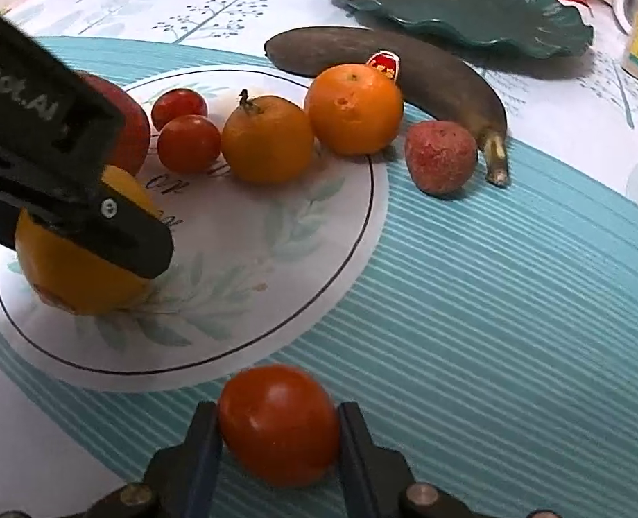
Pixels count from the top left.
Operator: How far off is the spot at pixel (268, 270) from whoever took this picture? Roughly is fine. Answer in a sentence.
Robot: The spot at pixel (268, 270) sits 6 inches from the camera.
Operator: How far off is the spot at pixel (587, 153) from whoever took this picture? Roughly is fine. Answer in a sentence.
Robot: The spot at pixel (587, 153) sits 8 inches from the camera.
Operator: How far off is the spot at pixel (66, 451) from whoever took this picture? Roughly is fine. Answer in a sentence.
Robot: The spot at pixel (66, 451) sits 5 inches from the camera.
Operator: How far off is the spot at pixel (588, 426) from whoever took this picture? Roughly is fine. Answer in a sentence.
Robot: The spot at pixel (588, 426) sits 5 inches from the camera.
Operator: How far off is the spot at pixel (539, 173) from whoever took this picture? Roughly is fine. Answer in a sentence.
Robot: The spot at pixel (539, 173) sits 8 inches from the camera.
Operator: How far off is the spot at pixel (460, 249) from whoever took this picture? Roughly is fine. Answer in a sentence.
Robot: The spot at pixel (460, 249) sits 7 inches from the camera.
